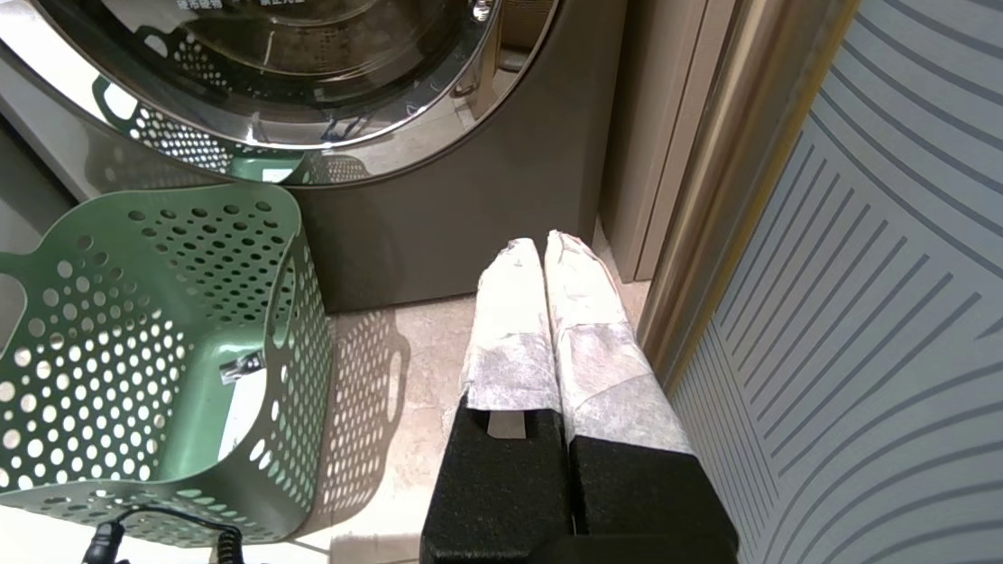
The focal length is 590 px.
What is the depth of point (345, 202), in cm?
73.3
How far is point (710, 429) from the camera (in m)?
0.453
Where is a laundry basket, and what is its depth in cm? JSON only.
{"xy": [169, 283], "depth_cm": 81.2}
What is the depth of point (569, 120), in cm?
69.5
